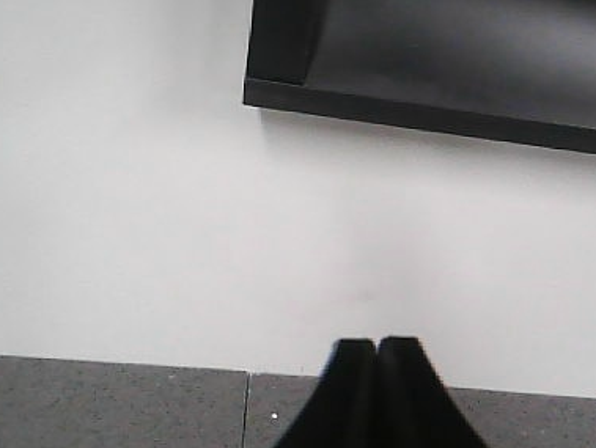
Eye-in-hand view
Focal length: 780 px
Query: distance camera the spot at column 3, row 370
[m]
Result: 0.687
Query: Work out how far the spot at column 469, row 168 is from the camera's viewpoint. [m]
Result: 0.590
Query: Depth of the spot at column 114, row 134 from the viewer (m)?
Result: 0.573
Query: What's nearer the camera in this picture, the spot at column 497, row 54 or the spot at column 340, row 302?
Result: spot at column 497, row 54
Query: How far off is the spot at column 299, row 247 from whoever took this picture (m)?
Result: 0.632
